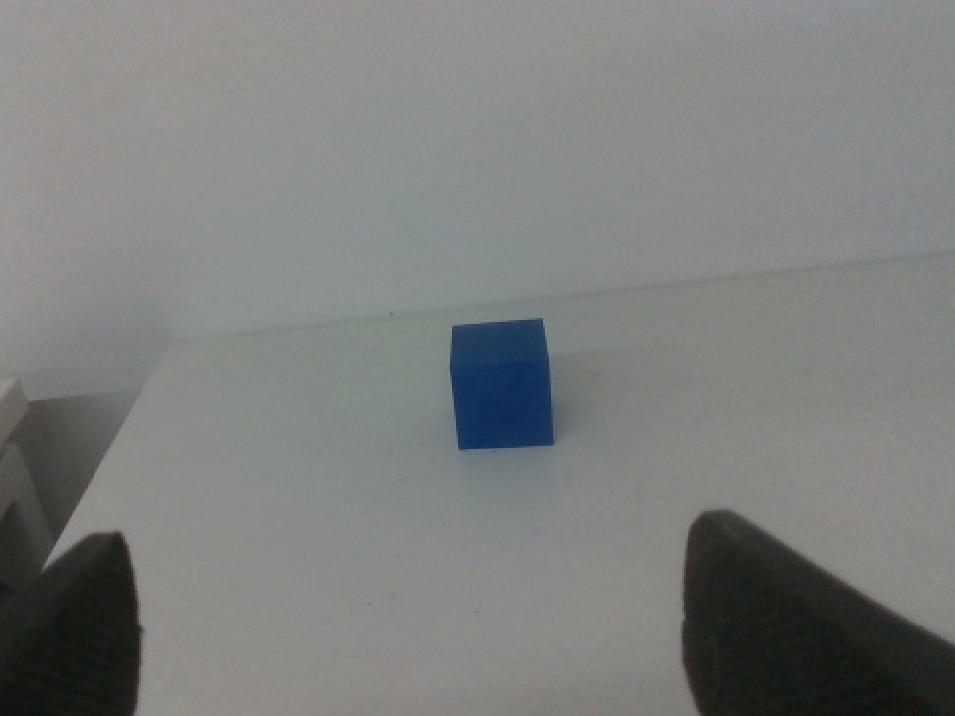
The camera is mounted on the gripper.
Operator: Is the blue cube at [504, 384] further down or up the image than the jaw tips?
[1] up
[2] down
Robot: 1
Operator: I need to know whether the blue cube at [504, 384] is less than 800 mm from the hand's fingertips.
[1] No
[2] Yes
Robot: 2
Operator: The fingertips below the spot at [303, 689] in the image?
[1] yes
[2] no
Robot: 2
